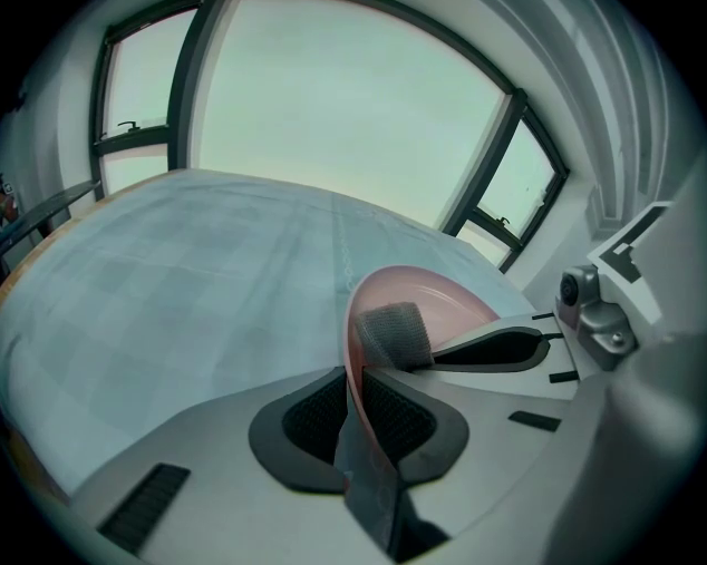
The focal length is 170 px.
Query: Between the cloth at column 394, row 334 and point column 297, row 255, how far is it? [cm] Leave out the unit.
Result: 15.6
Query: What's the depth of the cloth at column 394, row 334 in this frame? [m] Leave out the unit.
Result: 0.121
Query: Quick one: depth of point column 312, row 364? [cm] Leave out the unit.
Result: 11.8
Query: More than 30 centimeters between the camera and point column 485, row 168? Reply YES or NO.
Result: YES
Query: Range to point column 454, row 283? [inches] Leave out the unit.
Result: 9.0
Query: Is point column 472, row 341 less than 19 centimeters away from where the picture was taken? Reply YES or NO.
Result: YES
